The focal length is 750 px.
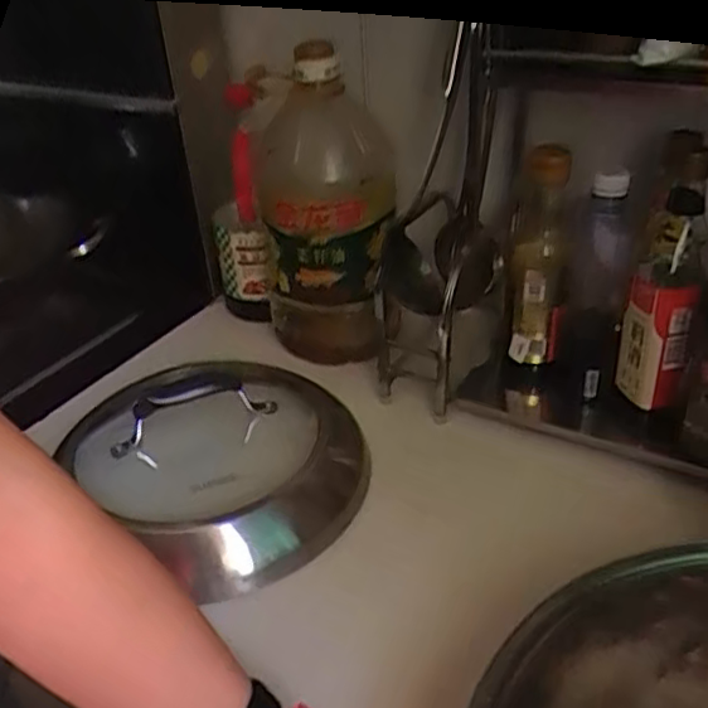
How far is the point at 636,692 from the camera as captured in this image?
0.51 meters

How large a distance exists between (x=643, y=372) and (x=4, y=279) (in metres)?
0.76

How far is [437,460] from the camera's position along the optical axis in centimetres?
79.7

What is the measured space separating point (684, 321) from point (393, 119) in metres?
0.35

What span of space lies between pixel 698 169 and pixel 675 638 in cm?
36.2

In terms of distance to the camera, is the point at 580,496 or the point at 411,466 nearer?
the point at 580,496

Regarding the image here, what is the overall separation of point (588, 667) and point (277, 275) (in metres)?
0.51

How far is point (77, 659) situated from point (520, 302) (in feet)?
1.82

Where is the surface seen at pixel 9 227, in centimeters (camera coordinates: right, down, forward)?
(-43.5, -16.0, 94.8)

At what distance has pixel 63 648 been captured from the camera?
344mm

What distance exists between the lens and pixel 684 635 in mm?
496

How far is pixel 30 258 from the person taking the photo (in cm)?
93.4

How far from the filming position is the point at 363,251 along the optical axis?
2.618 ft

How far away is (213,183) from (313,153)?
0.20m

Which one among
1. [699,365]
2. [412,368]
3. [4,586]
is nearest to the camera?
[4,586]

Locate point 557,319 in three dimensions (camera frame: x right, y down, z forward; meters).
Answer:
(0.206, -0.035, 0.759)

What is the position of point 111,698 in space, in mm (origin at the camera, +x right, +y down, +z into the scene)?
(-115, 164, 357)

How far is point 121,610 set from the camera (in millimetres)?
350

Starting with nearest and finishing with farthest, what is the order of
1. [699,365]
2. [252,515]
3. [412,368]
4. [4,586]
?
[4,586] < [699,365] < [252,515] < [412,368]

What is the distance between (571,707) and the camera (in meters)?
0.51

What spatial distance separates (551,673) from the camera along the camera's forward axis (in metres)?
0.52

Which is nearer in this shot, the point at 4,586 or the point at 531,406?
the point at 4,586
